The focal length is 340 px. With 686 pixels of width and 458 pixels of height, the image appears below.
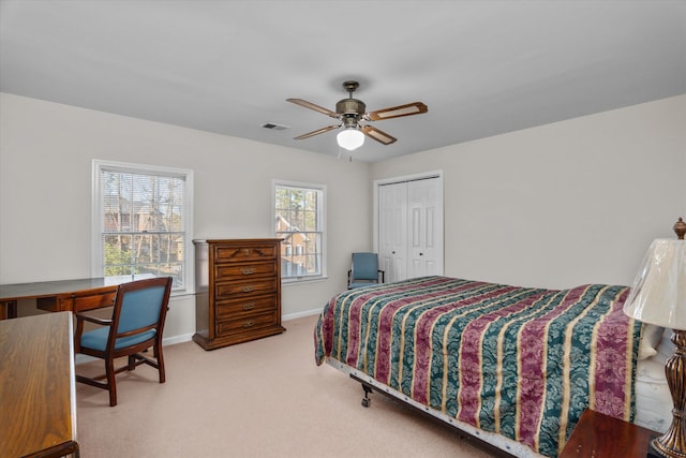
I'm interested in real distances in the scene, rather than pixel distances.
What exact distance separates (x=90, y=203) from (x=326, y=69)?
9.20 ft

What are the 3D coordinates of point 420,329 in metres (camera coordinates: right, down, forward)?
(0.51, 0.66, 2.20)

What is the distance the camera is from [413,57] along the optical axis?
241cm

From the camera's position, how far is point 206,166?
4.24 meters

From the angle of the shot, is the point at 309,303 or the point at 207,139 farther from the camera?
the point at 309,303

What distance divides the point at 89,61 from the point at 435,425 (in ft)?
11.9

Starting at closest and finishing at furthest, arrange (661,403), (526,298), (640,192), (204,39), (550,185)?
1. (661,403)
2. (204,39)
3. (526,298)
4. (640,192)
5. (550,185)

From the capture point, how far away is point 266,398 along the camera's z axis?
2.70 meters

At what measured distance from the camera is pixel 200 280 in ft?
13.2

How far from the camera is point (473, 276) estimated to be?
4.62 metres

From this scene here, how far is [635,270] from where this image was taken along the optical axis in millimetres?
3324

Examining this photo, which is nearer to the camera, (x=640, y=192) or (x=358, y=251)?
(x=640, y=192)

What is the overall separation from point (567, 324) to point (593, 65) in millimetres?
2007

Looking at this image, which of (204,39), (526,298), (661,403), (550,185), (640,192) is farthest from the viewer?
(550,185)

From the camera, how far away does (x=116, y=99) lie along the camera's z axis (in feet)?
10.4

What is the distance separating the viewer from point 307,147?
16.3 ft

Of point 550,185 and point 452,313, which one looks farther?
point 550,185

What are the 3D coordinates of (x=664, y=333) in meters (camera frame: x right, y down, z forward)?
(1.63, 0.53, 1.70)

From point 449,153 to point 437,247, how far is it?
137cm

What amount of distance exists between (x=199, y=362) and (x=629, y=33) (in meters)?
4.36

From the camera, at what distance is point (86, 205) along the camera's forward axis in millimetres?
3445

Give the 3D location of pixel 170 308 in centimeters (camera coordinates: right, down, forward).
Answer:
(-204, 94, 399)

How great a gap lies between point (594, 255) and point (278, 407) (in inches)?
137
